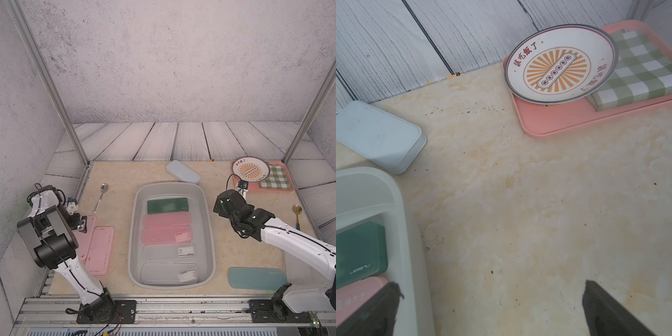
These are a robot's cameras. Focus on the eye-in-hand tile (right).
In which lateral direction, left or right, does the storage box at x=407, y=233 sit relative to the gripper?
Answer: Left.
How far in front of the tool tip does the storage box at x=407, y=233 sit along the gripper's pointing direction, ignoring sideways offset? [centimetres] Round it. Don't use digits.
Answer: Eight centimetres.
